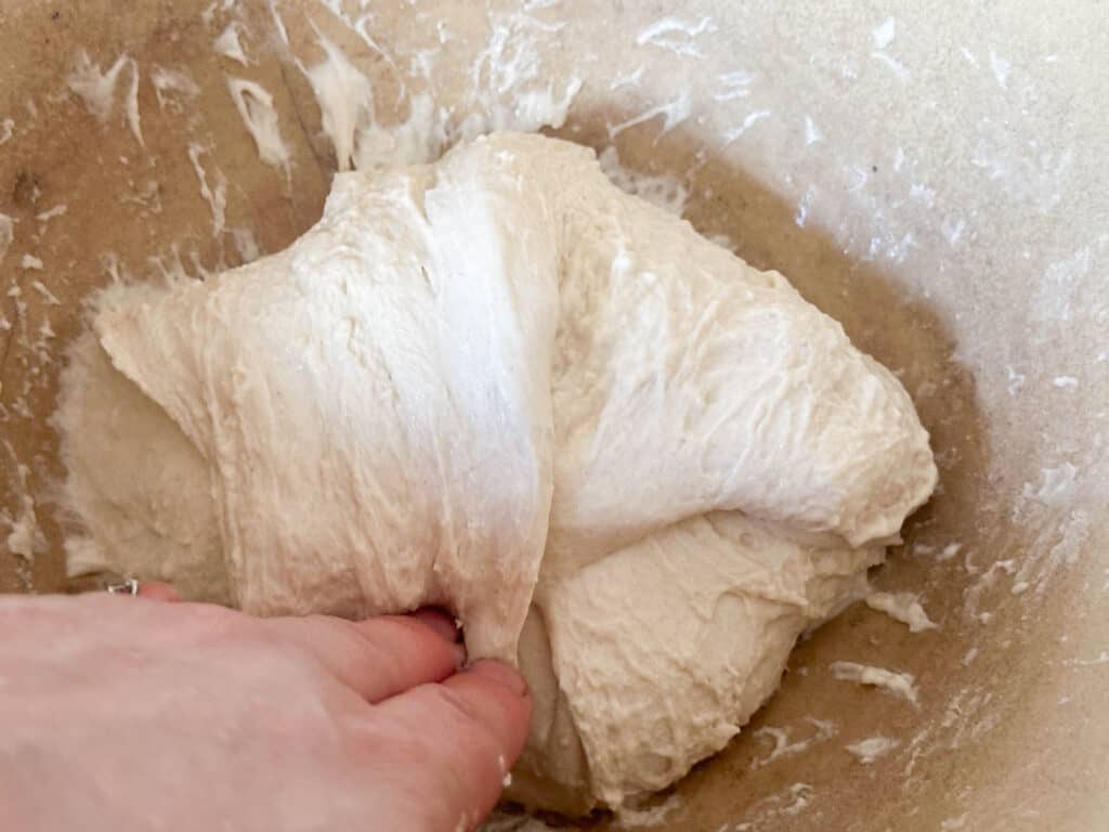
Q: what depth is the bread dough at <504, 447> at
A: The bread dough at <504, 447> sits about 37.9 cm away.
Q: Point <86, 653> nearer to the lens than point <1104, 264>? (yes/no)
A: Yes.
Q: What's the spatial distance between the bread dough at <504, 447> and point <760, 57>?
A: roughly 15.5 cm
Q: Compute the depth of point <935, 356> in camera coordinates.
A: Roughly 43.7 cm.
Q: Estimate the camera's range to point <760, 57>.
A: It's roughly 45.1 cm from the lens.
